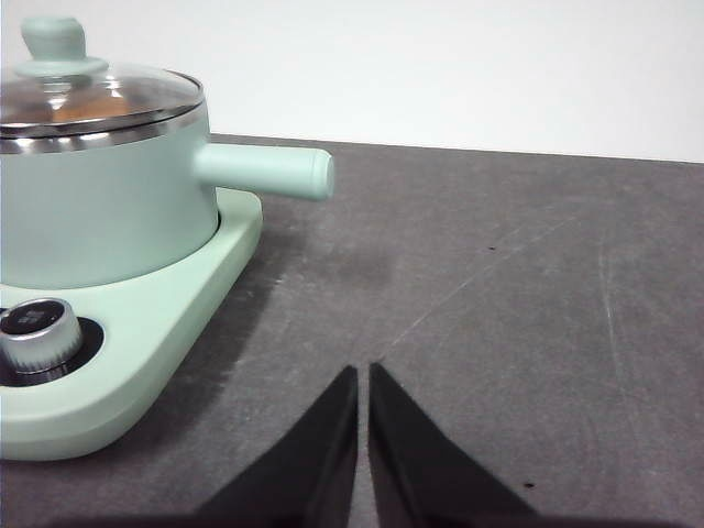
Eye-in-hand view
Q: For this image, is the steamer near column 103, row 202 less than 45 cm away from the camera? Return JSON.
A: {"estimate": true}
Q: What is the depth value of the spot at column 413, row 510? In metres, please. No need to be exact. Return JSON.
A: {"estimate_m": 0.07}
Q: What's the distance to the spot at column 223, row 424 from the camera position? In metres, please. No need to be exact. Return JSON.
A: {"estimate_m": 0.27}
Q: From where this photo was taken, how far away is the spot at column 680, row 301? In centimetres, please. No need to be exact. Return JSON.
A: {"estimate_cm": 39}
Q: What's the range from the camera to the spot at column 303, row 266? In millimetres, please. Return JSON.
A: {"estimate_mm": 417}
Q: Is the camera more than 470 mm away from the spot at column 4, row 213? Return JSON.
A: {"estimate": false}
